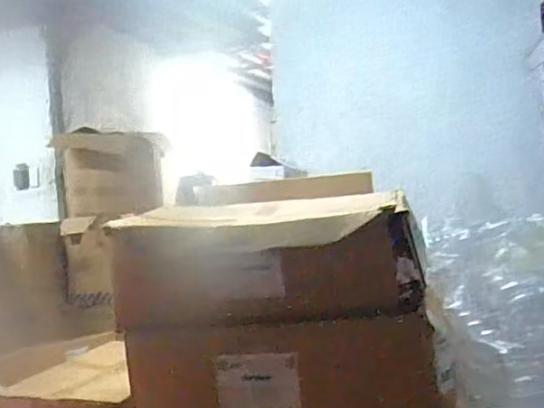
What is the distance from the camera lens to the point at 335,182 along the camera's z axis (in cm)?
206.7

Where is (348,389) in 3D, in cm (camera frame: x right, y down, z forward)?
(13.3, 32.2, 104.2)

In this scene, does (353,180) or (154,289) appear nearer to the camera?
(154,289)

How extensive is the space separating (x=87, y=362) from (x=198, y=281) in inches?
30.76

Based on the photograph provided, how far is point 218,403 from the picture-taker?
1.101 metres

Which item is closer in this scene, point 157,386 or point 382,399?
point 382,399

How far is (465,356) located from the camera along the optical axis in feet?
3.533

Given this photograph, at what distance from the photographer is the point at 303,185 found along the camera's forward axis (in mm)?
2298

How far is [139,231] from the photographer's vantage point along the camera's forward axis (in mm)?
1158

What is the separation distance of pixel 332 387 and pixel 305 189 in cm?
129.9

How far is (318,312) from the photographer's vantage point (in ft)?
3.471

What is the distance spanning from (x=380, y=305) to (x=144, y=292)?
17.79 inches

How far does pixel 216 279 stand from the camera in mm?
1115

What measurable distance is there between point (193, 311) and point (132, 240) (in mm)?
186

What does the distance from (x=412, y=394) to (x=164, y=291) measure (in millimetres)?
488

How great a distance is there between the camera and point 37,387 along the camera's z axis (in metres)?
1.573

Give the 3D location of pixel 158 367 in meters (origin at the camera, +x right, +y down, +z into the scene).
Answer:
(-0.220, 0.317, 1.152)

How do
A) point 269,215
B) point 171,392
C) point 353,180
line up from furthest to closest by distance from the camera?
1. point 353,180
2. point 269,215
3. point 171,392

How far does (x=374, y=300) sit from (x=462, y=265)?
190mm

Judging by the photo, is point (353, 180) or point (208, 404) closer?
point (208, 404)

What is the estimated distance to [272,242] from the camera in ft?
3.521

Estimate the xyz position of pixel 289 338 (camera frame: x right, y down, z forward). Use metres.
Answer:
(0.030, 0.240, 1.065)

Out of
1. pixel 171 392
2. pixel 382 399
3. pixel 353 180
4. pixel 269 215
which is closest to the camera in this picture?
pixel 382 399
